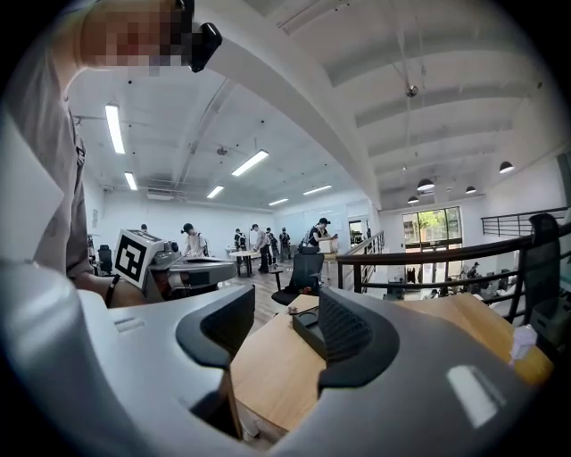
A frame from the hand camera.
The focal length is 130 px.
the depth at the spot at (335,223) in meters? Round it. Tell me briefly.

Roughly 5.8 m from the viewpoint.

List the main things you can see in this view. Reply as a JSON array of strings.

["gripper jaws", "wooden table", "office chair", "people", "ceiling lights", "railing", "cube with black and white marker", "window"]

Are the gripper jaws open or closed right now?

Open

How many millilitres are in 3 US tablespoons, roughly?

Three US tablespoons is about 44 millilitres.

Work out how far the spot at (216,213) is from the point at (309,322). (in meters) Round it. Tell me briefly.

Estimated: 6.2 m.

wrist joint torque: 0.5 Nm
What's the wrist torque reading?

0.5 Nm

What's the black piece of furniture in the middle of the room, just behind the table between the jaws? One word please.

Chair

